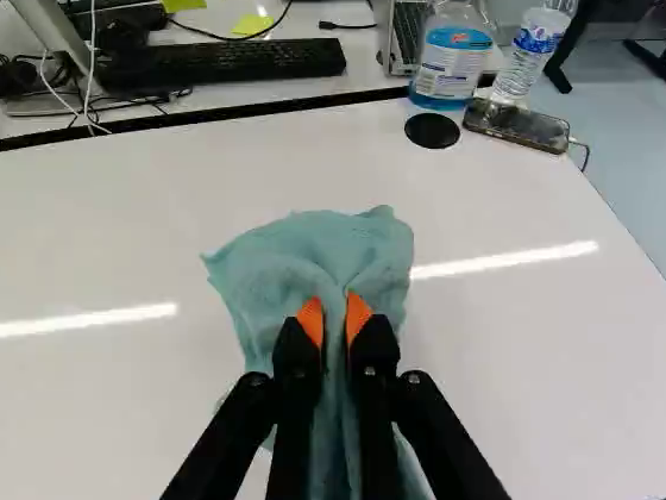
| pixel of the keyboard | 226,67 |
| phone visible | Y |
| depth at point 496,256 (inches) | 14.0 |
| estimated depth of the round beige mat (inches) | no round beige mat visible |
